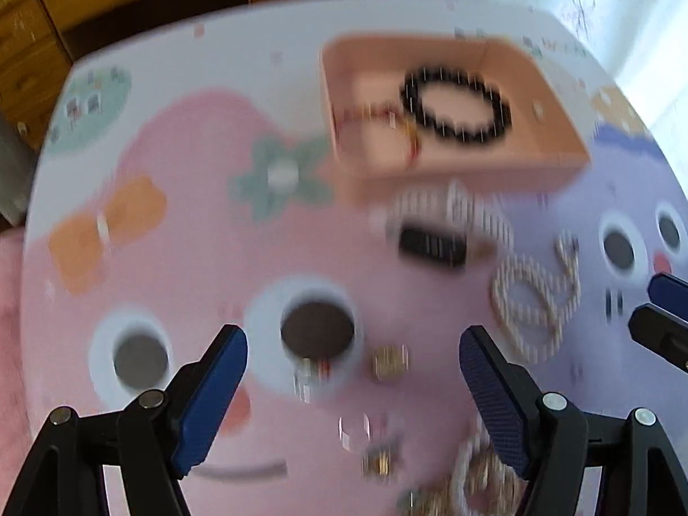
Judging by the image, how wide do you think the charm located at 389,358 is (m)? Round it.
0.02
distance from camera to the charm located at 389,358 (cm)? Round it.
18
